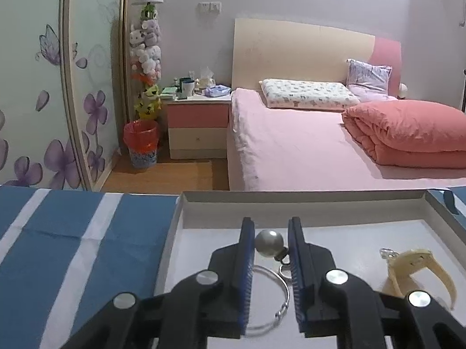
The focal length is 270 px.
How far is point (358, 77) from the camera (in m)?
2.07
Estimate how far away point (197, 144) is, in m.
1.92
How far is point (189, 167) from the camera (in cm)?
185.7
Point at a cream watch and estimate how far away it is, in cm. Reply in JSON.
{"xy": [406, 263], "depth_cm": 22.2}
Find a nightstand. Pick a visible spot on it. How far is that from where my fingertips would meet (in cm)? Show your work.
Where the fingertips would meet: pixel (271, 230), depth ≈ 13.1 cm
Nightstand: pixel (197, 121), depth ≈ 185.0 cm
Ahead = object depth − fingertip depth = 185.0 − 13.1 = 171.9 cm
Right of the fingertips ≈ -52.1 cm
Down from the fingertips ≈ -30.1 cm
Distance = √(ahead² + right² + down²) = √(171.9² + (-52.1)² + (-30.1)²) = 182.1 cm
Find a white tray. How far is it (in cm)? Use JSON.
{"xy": [352, 223], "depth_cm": 31.9}
